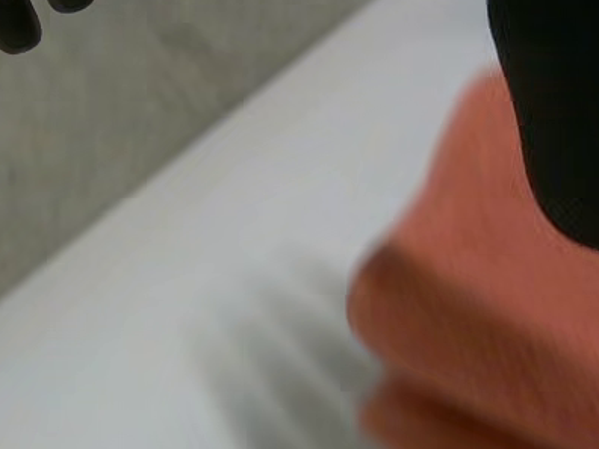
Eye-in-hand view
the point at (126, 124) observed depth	0.64 meters.
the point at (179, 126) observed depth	0.67 meters.
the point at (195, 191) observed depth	0.56 meters.
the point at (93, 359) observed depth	0.41 meters.
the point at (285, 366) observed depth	0.30 meters.
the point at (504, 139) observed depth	0.24 meters.
